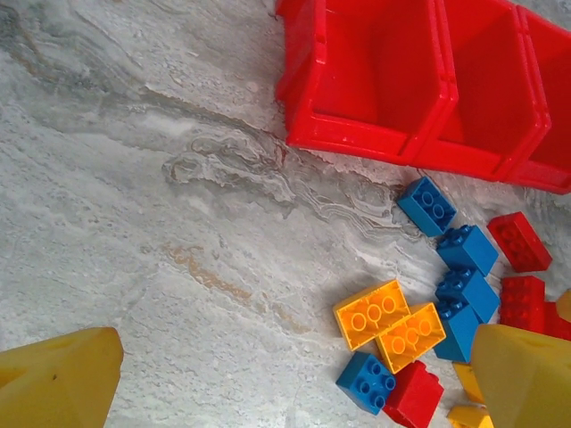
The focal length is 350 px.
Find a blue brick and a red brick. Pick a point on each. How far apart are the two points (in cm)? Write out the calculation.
Blue brick: at (366, 380), depth ≈ 25.8 cm
Red brick: at (415, 393), depth ≈ 26.0 cm
Difference across the image ≈ 3.9 cm
Depth difference = 26.0 - 25.8 = 0.2 cm
Distance = √(difference across the image² + depth difference²) = √(3.9² + 0.2²) = 3.9 cm
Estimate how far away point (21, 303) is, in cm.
20.0
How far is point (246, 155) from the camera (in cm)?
28.1
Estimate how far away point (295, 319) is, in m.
0.267
